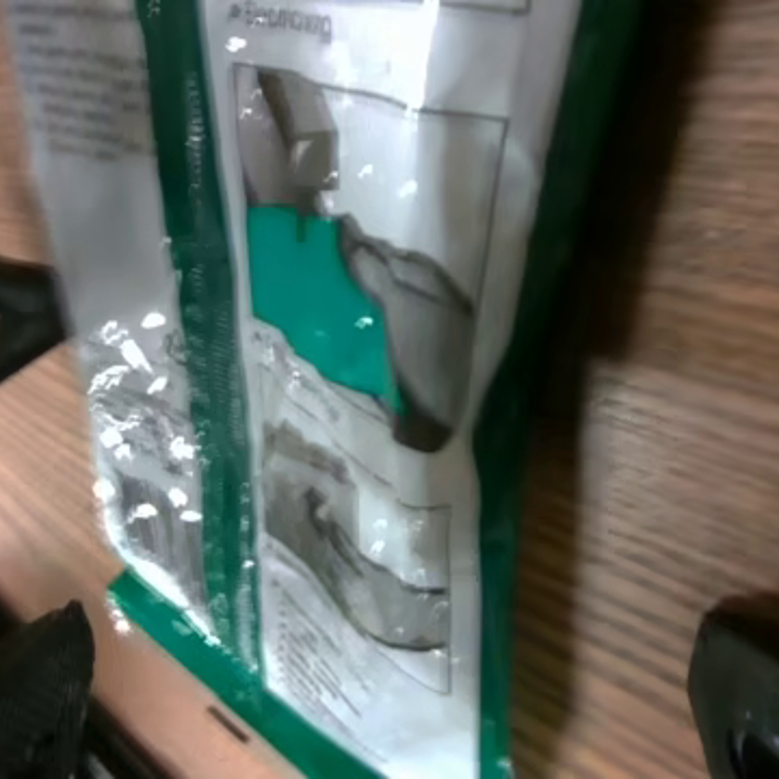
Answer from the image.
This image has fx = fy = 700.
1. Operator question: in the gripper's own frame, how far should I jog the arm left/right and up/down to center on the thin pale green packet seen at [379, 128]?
left 1 mm and up 65 mm
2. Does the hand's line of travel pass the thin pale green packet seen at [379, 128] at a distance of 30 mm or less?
no
